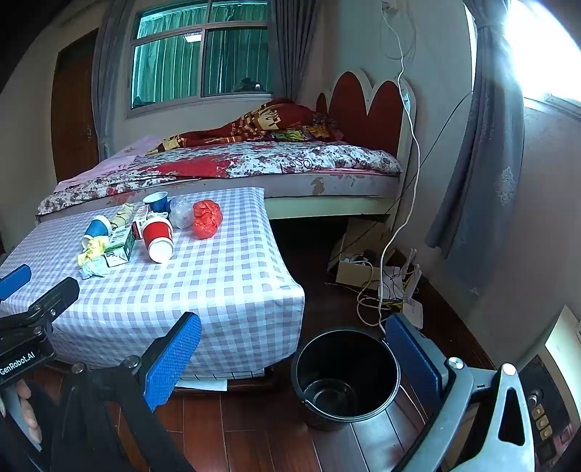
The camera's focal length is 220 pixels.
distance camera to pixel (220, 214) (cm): 48.5
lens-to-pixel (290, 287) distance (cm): 34.4
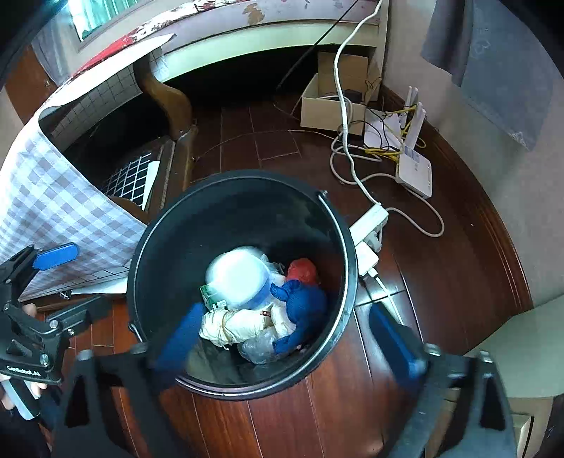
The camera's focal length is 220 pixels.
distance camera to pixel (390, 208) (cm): 46.5
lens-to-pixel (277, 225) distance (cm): 30.3
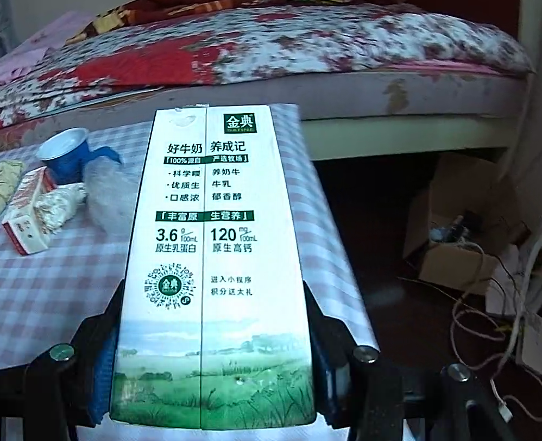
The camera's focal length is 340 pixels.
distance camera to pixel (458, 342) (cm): 63.5
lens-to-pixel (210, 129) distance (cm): 13.0
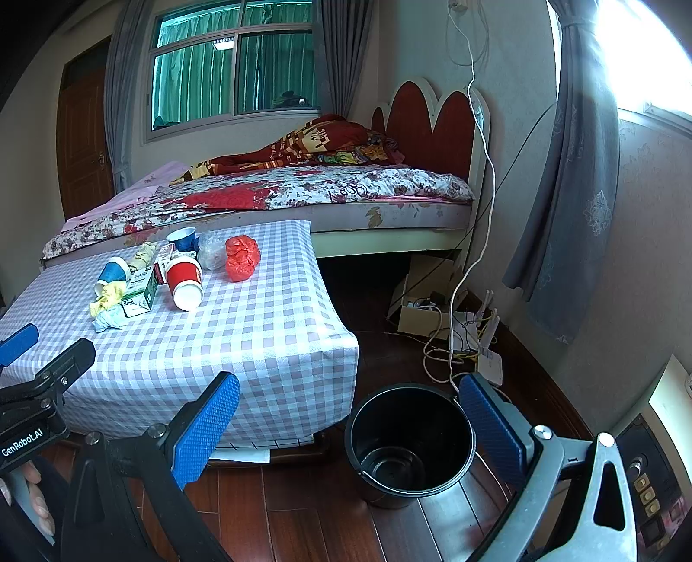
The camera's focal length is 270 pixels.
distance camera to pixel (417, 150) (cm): 127.5
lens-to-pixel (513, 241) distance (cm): 82.8
